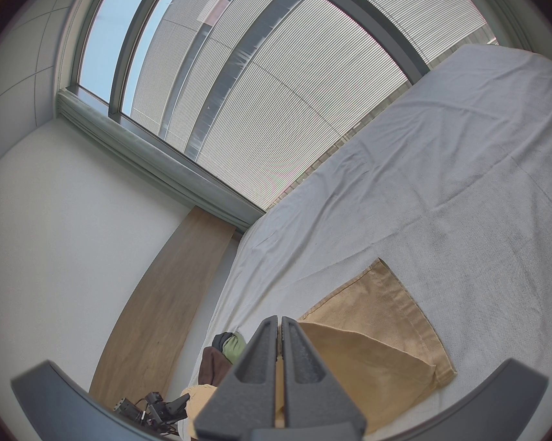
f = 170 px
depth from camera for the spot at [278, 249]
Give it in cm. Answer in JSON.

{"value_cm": 70.9}

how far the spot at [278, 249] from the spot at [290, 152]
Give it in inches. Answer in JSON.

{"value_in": 25.2}

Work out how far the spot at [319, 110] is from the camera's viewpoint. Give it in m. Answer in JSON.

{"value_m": 0.826}

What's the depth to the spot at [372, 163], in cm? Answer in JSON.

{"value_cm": 49.3}

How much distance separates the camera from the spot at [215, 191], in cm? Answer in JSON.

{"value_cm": 118.0}

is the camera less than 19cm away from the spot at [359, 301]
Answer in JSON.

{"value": false}

